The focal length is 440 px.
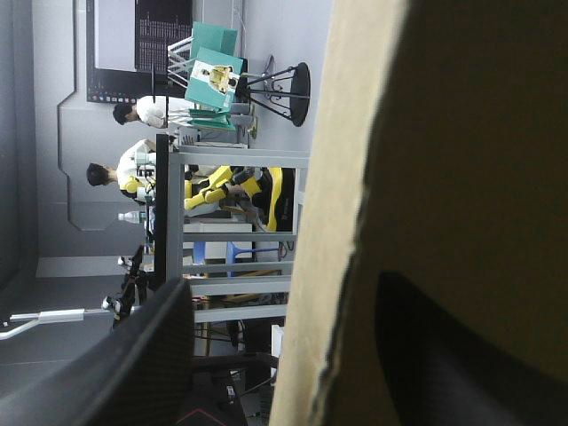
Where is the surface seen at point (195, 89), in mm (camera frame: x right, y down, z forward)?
(-661, -794, 3427)

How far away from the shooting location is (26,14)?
5010mm

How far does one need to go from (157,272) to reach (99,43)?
4264mm

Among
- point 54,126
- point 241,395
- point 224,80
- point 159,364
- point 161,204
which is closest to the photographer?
point 159,364

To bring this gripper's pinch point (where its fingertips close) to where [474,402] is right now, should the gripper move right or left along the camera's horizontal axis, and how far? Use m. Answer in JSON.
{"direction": "right", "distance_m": 0.026}

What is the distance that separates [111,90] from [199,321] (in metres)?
4.11

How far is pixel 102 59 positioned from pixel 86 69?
224 millimetres

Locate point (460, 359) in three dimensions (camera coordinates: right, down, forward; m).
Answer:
(0.031, 0.029, 0.076)

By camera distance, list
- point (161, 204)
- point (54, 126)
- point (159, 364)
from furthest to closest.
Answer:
1. point (54, 126)
2. point (161, 204)
3. point (159, 364)

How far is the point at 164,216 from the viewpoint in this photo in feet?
5.97

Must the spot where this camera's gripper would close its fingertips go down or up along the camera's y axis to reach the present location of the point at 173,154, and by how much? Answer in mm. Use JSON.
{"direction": "up", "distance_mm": 181}

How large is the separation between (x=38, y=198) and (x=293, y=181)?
363.6 centimetres

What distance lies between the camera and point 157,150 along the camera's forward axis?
5.831 feet

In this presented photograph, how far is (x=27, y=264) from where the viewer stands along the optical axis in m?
5.37

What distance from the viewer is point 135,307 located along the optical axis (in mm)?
2120

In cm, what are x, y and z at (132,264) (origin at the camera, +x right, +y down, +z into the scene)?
(-84.3, 41.8, 251.3)

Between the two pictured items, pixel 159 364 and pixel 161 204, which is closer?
pixel 159 364

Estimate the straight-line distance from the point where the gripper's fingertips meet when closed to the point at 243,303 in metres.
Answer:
2.26

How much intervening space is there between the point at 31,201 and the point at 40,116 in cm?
102.3

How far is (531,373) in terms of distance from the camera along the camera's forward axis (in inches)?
2.82

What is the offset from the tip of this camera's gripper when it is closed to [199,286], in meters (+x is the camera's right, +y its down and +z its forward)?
(-0.357, 0.386, 1.801)

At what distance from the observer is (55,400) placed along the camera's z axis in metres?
0.06

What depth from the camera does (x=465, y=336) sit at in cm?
8.4

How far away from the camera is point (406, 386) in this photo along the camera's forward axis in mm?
96

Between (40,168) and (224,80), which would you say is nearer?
(224,80)

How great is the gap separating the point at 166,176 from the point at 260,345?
2.922 ft

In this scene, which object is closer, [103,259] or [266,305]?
[266,305]
